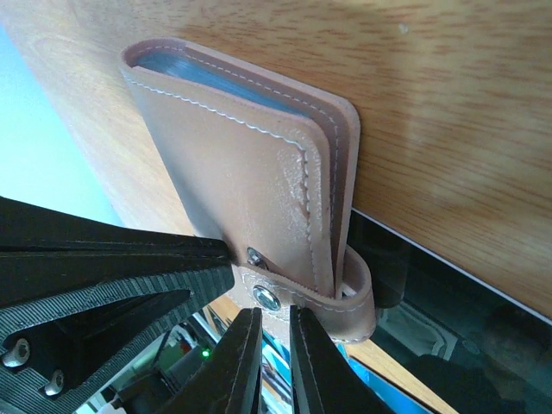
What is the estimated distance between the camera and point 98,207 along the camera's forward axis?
1.981 feet

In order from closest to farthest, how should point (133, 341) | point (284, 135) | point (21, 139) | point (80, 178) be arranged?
point (284, 135) < point (133, 341) < point (21, 139) < point (80, 178)

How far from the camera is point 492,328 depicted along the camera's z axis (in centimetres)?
6.7

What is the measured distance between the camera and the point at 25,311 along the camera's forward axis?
0.08 m

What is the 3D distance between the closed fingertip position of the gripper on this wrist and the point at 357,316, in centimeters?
2.5

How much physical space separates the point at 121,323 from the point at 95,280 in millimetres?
36

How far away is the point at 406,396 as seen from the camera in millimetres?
114

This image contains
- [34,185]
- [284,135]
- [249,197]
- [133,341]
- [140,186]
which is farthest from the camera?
[34,185]

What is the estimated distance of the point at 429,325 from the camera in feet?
0.27

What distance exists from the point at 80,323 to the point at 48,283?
0.143 ft

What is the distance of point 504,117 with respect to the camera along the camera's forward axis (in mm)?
45

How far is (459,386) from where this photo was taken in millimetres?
87

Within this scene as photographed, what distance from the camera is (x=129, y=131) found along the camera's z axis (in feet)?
0.65

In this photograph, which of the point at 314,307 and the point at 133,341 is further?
the point at 133,341

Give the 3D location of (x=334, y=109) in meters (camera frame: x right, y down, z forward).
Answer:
(0.011, -0.018, 0.064)

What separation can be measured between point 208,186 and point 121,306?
60mm

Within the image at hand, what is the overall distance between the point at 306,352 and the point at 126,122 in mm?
176

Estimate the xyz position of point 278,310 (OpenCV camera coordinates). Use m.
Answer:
(0.001, 0.032, 0.102)

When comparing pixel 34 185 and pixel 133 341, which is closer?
pixel 133 341

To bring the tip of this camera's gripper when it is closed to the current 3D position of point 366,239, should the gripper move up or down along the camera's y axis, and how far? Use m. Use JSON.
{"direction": "up", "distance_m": 0.025}

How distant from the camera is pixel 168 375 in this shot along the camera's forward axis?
1.472 ft

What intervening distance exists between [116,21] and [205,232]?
86 millimetres

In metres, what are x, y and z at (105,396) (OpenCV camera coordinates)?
(-0.198, 0.227, 0.396)

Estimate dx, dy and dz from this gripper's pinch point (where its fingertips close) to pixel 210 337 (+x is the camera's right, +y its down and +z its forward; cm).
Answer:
(-9.1, 15.7, 38.8)

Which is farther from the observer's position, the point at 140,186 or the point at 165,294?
the point at 140,186

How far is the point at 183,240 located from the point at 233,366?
57mm

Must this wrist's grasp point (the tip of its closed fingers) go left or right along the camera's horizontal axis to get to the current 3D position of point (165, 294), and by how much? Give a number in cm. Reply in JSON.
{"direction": "left", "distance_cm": 3.8}
